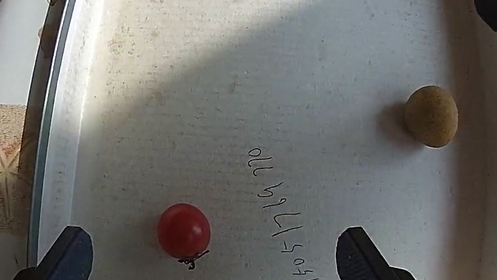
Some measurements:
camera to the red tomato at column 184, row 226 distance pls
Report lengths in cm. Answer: 14.2
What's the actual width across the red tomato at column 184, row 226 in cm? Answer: 2.2
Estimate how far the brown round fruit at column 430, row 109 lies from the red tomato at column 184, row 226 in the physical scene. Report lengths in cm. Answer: 11.2
